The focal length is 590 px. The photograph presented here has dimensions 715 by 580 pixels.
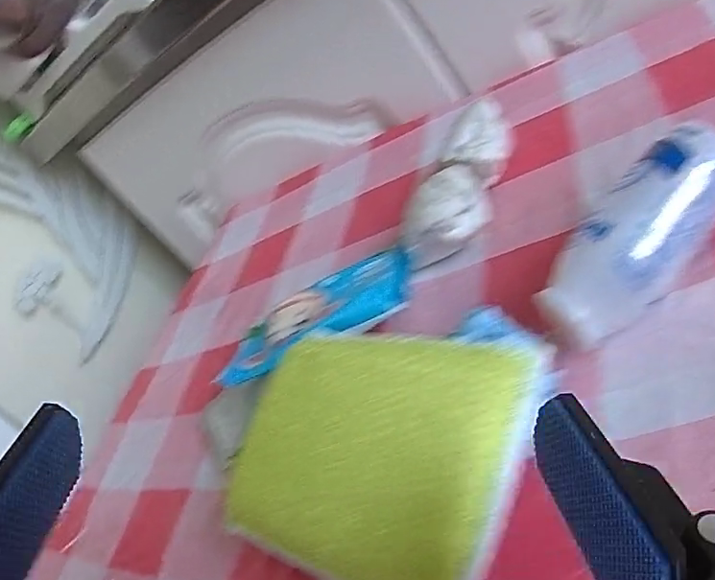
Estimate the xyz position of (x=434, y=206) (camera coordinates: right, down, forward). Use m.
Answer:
(0.038, -0.040, 0.284)

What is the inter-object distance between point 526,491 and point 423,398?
0.055 metres

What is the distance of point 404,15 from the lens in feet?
1.290

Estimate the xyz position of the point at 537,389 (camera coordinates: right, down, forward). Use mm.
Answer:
(55, 31, 173)

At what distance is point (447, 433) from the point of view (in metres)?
0.170

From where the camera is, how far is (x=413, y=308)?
0.300 metres

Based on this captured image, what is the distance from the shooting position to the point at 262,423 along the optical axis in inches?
8.86

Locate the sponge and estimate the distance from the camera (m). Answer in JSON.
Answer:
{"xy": [383, 481], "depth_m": 0.174}

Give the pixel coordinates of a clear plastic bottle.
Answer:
(652, 232)

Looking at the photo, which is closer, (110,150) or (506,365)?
(506,365)

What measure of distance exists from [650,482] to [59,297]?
0.681 m

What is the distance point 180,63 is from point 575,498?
483mm

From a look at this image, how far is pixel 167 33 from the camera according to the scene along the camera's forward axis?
1.409 feet

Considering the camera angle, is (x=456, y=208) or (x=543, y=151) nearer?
(x=456, y=208)

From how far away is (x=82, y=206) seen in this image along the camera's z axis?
0.667m

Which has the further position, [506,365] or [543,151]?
[543,151]

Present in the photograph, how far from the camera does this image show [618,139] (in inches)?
11.05

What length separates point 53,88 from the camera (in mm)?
522

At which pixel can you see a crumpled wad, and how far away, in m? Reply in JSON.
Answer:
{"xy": [460, 184], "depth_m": 0.290}

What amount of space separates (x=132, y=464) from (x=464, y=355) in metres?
0.275
